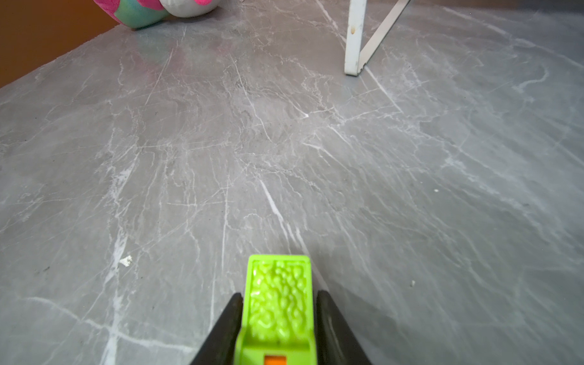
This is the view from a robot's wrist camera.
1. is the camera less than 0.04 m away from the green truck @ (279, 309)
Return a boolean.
false
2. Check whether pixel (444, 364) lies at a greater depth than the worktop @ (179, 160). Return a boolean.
false
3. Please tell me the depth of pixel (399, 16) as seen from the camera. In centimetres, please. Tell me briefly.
Pixel (399, 16) is at a depth of 24.9 cm.
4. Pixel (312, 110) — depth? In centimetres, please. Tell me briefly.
Looking through the camera, pixel (312, 110) is about 17.7 cm away.
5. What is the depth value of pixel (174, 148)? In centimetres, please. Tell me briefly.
In camera coordinates, pixel (174, 148) has a depth of 17.1 cm.
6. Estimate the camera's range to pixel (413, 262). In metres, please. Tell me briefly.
Looking through the camera, pixel (413, 262) is about 0.107 m away.
